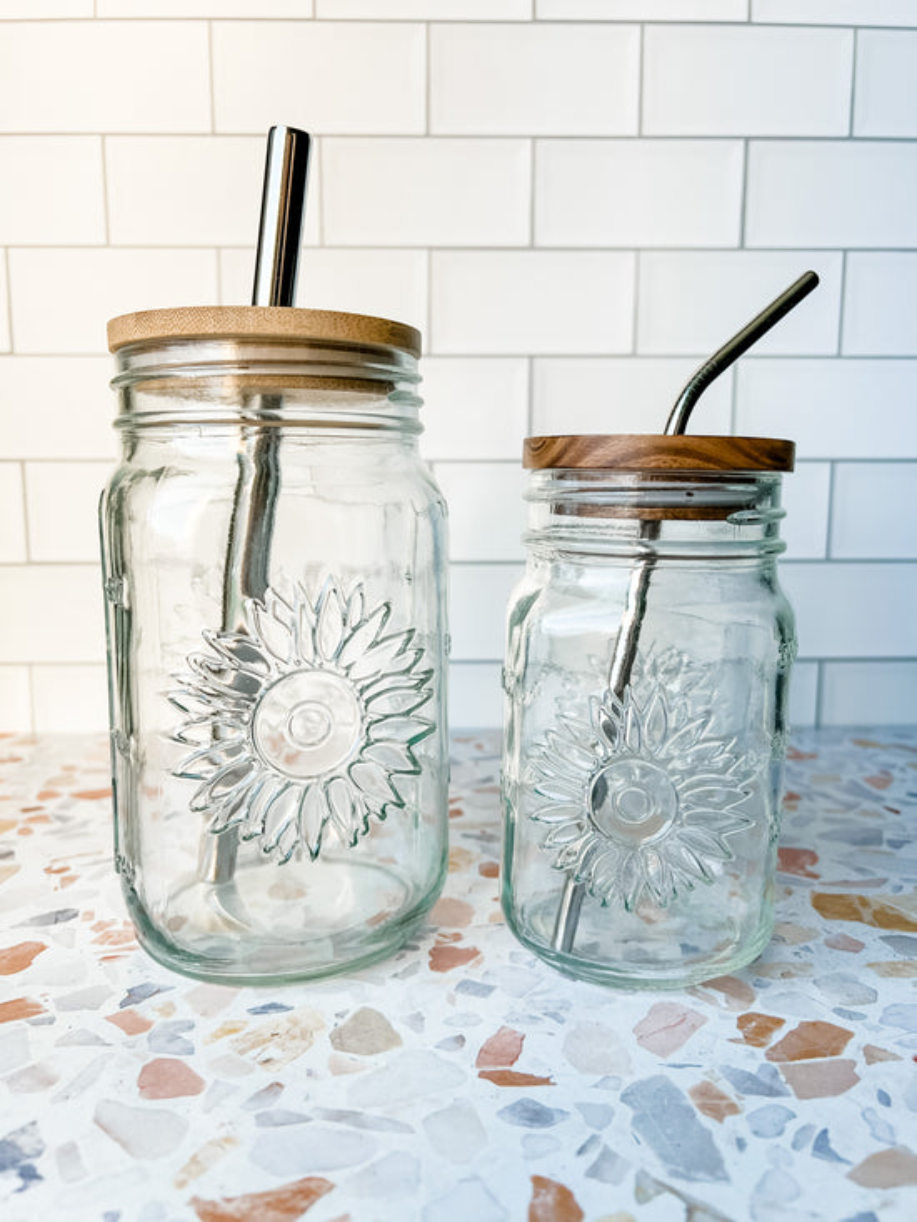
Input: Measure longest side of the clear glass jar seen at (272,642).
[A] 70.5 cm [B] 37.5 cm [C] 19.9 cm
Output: C
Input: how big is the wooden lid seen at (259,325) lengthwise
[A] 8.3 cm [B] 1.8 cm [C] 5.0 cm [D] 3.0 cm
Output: A
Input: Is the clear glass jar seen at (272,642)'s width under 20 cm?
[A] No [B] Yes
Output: B
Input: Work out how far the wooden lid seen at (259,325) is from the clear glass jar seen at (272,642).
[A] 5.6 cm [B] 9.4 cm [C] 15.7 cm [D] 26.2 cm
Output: B
